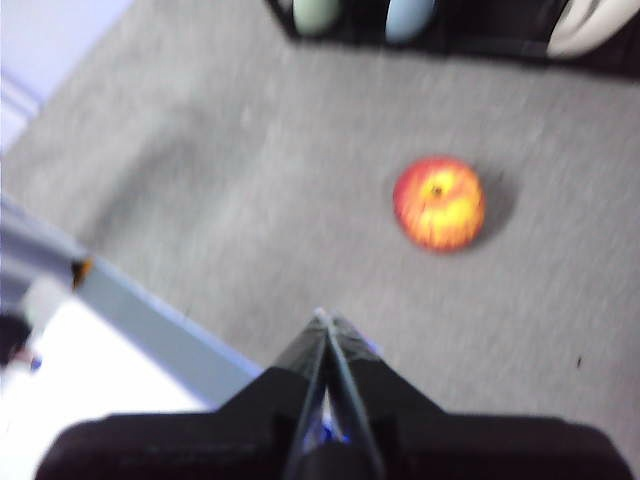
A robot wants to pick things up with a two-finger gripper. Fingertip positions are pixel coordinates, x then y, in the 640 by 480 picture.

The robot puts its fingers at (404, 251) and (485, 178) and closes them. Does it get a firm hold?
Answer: Yes

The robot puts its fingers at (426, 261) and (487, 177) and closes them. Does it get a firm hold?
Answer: Yes

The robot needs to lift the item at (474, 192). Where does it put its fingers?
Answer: [[387, 230], [495, 192]]

